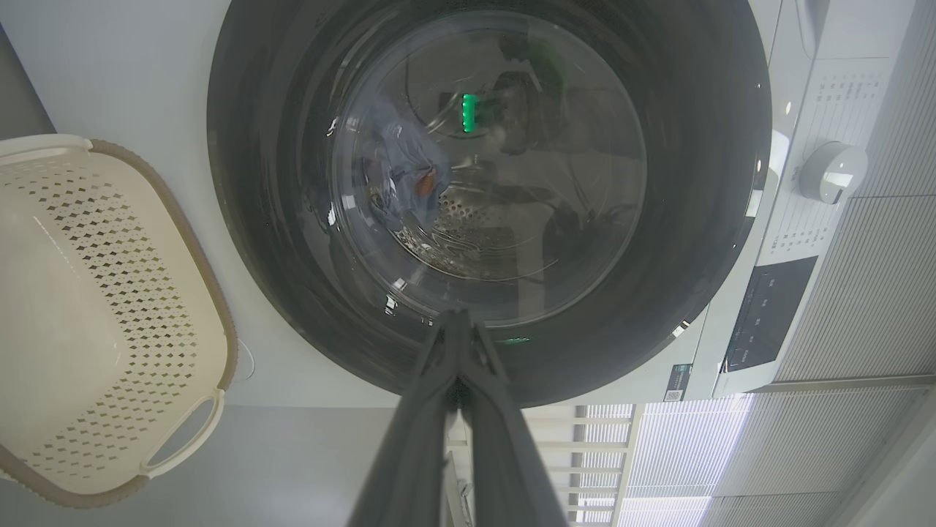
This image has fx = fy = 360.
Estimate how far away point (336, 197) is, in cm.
36.2
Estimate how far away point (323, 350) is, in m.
0.41
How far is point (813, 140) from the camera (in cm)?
31.5
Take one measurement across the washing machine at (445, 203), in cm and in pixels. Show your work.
Real size ≈ 58.7 cm
Edges: (219, 203), (844, 203)
Apparent size = 844 - 219 = 625 px
